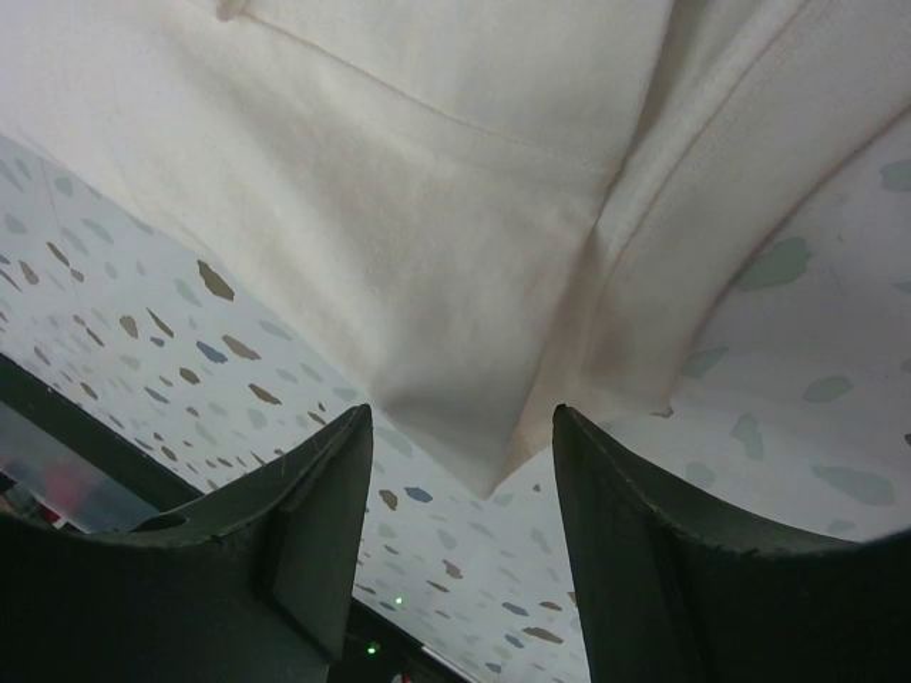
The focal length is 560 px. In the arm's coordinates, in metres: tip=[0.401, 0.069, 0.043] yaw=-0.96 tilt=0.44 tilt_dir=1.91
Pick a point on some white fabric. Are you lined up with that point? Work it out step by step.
White fabric: at (396, 167)
Going straight down, the gripper lands at: (461, 417)
Offset right in the picture ≈ -0.028 m
Offset up in the picture ≈ 0.055 m
Picture right, in the arm's axes = (cos(yaw), sin(yaw)) = (cos(-0.96), sin(-0.96)) = (0.574, -0.819)
Picture up, in the arm's axes = (-sin(yaw), cos(yaw)) = (0.819, 0.574)
Move = offset right * picture right + offset up * picture up = -0.028 * (0.574, -0.819) + 0.055 * (0.819, 0.574) = (0.029, 0.055) m
Target = tip + move = (0.401, 0.069) + (0.029, 0.055) = (0.430, 0.124) m
Length of the move = sqrt(0.029^2 + 0.055^2) = 0.062 m
Lined up (within 0.02 m)? 0.062 >= 0.02, so no
